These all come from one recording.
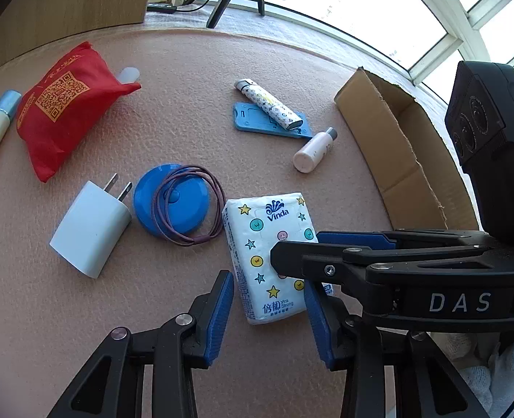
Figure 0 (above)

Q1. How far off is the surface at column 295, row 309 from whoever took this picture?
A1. approximately 116 mm

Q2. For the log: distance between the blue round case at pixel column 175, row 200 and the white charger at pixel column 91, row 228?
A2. approximately 55 mm

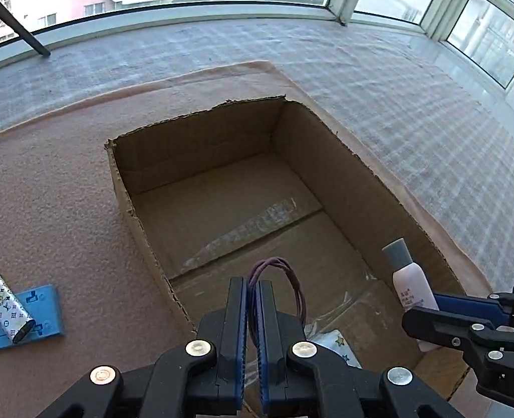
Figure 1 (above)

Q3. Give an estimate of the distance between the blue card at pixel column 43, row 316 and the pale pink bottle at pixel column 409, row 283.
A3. approximately 232 mm

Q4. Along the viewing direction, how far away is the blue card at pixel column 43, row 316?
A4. approximately 160 mm

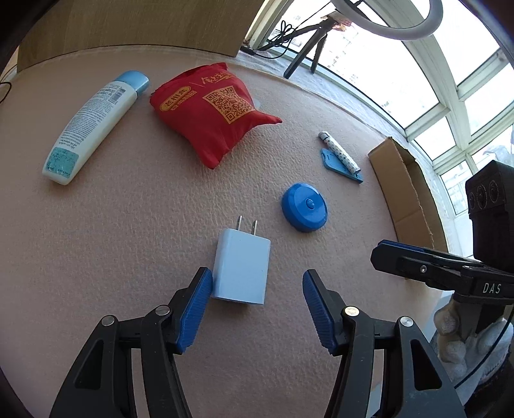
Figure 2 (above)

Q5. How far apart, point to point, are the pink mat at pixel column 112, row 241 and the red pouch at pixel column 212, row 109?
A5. approximately 128 mm

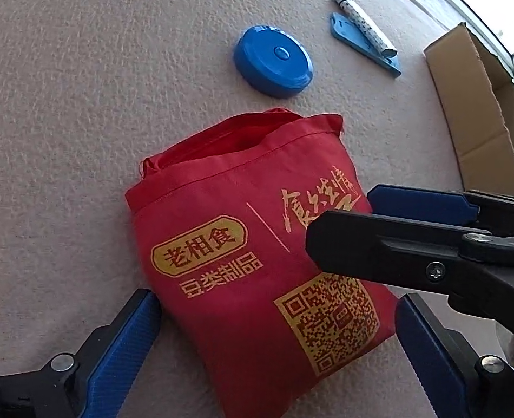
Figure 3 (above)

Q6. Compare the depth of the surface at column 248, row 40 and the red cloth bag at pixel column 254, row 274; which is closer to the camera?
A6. the red cloth bag at pixel column 254, row 274

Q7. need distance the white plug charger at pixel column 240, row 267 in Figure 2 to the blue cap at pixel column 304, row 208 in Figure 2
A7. approximately 89 mm

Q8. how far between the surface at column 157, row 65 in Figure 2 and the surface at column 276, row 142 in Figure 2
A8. approximately 218 mm

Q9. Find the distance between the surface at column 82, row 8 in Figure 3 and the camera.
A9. approximately 141 mm

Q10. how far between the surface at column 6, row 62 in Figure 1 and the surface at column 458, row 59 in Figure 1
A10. approximately 1519 mm

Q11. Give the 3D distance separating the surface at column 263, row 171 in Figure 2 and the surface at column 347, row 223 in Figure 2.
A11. approximately 120 mm

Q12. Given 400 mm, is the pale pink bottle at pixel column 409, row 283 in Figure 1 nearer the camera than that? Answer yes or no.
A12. yes

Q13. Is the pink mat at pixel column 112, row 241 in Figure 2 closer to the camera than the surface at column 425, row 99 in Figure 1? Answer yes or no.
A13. yes

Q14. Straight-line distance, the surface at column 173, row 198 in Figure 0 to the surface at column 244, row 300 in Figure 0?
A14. approximately 75 mm

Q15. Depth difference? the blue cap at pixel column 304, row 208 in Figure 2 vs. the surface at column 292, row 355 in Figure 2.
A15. approximately 47 mm

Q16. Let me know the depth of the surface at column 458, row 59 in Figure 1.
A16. approximately 1030 mm

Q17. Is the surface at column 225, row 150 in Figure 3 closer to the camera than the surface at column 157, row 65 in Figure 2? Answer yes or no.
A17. yes

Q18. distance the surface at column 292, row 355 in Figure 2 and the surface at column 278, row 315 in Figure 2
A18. approximately 40 mm

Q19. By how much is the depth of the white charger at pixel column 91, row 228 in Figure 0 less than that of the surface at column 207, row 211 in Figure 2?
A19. 54 mm

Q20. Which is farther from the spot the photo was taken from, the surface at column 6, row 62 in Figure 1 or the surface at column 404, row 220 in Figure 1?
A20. the surface at column 6, row 62 in Figure 1

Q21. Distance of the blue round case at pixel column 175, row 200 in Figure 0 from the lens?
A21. approximately 132 mm

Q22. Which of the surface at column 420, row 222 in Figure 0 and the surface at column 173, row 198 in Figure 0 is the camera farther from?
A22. the surface at column 420, row 222 in Figure 0

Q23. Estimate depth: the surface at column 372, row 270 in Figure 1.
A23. approximately 251 mm

